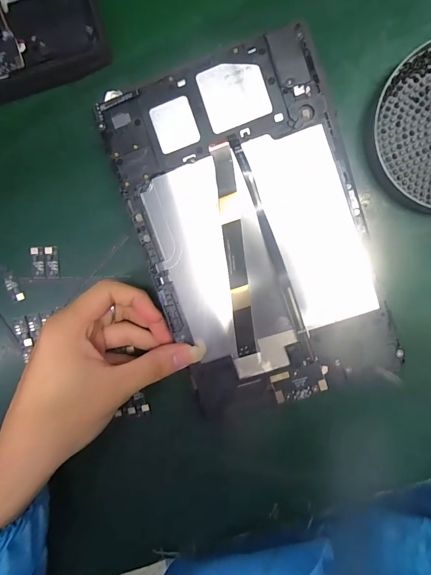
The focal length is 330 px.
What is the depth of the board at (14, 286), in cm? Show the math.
Edge pixels: (7, 274), (22, 301)
Physical span ≈ 2.6 cm
Apparent span = √((22 - 7)² + (301 - 274)²) = 31 px
Distance = focal length · physical span / apparent span = 330 · 2.6 / 31 = 27.7 cm
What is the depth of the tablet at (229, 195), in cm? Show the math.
Edge pixels: (197, 61), (308, 396)
Physical span ≈ 24.9 cm
Apparent span = √((308 - 197)² + (396 - 61)²) = 353 px
Distance = focal length · physical span / apparent span = 330 · 24.9 / 353 = 23.3 cm
